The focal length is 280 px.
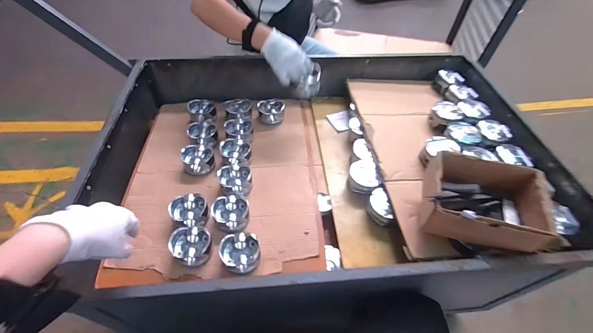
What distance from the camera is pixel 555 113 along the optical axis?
1.763 metres

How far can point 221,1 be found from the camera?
70.5 cm

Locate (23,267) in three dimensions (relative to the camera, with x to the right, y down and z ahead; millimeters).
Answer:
(-261, 97, 269)

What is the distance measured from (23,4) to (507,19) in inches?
65.80

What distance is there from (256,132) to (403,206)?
0.495 metres

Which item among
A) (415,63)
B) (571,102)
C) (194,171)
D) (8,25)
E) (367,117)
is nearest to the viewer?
(194,171)

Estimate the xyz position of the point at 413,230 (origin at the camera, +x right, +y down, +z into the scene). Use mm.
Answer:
(260, 143, 625)

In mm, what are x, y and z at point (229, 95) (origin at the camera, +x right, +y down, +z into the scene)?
(-240, -253, 1004)

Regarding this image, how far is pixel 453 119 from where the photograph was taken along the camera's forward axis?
0.790 metres

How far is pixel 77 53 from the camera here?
1543mm

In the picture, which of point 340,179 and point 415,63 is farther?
point 415,63

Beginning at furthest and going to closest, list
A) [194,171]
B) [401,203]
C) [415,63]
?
[415,63]
[194,171]
[401,203]

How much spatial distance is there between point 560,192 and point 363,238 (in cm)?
46.2

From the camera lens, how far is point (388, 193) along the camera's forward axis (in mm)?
691

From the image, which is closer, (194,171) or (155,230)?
(155,230)

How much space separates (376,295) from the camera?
69.3 centimetres

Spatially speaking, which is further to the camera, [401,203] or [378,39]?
[378,39]

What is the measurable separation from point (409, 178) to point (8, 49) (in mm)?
1886

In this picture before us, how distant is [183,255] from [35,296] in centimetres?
33.5

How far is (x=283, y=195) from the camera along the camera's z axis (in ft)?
2.505

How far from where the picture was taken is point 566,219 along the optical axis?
617mm

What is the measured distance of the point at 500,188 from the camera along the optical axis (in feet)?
1.931

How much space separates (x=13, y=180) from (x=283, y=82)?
1504mm
